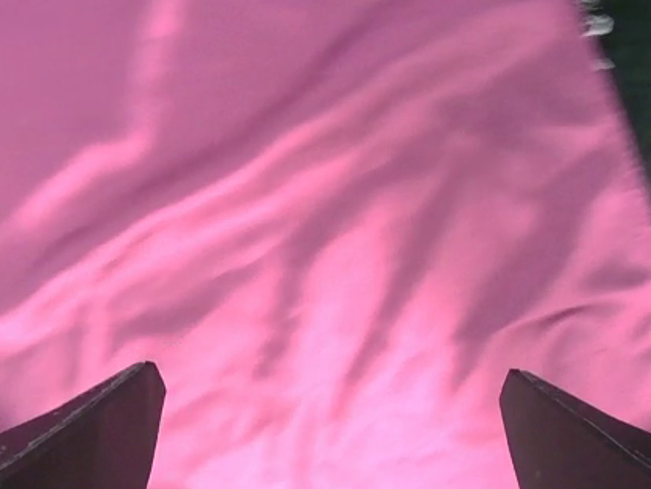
Does the surface at column 426, row 141 sit beyond the 24 inches mark from the camera?
Answer: No.
Compute the norm of the vector from the surface at column 459, row 353 to the surface at column 544, row 347. Use a full sentence.
Answer: From the surface at column 459, row 353 to the surface at column 544, row 347 it is 1.4 inches.
If you measured from the camera, would the surface at column 356, row 377 or the surface at column 36, row 228 be closer? Use a full sentence.
Answer: Between the surface at column 356, row 377 and the surface at column 36, row 228, the one closer to the camera is the surface at column 356, row 377.
Is the surface at column 551, row 88 less than 20 inches away from where the picture was taken?
Answer: Yes.
From the surface at column 36, row 228, how far is the surface at column 426, row 141? Use a full sentence.
Answer: The real-world distance between the surface at column 36, row 228 and the surface at column 426, row 141 is approximately 8.3 inches.
I want to know how far the surface at column 459, row 353 is from the camera. Use a full sentence.
Answer: The range from the camera to the surface at column 459, row 353 is 10.2 inches.
